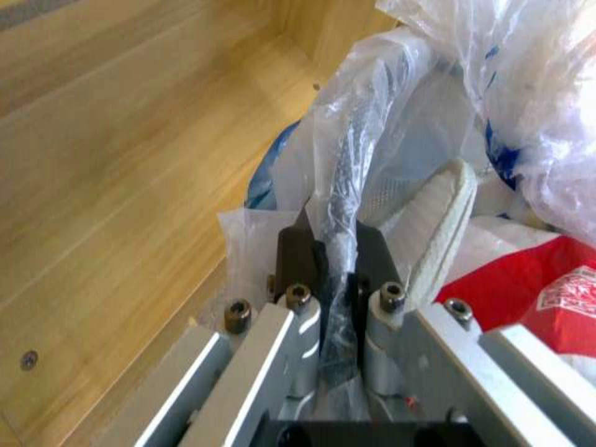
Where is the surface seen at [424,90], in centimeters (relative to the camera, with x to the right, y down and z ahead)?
(6.1, -4.9, 14.4)

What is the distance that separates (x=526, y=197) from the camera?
132 mm

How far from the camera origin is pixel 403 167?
15.5 centimetres

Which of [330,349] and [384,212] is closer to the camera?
[330,349]

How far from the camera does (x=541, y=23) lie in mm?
118

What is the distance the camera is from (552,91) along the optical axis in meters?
0.12

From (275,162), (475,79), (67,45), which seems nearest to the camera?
(475,79)

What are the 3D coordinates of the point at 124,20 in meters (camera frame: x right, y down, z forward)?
(-0.274, -0.246, 0.476)

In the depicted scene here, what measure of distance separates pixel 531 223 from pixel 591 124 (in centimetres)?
3.9

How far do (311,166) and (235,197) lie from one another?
0.968 ft

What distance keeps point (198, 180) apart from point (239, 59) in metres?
0.20

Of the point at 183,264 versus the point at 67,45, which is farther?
the point at 67,45

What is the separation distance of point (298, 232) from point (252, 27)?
0.53 metres

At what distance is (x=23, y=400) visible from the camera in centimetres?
28.2

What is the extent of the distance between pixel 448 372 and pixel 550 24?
0.12 m

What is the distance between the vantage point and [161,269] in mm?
359

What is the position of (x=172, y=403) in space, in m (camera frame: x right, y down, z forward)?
(-0.027, 0.029, 0.065)

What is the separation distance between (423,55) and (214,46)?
45.7 centimetres

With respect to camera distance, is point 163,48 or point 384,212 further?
point 163,48

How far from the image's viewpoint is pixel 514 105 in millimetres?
124

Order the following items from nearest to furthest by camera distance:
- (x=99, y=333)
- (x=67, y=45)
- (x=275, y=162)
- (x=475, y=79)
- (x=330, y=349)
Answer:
(x=330, y=349) < (x=475, y=79) < (x=275, y=162) < (x=99, y=333) < (x=67, y=45)

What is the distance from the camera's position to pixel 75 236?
345 mm

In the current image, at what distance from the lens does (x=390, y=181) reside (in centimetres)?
15.5
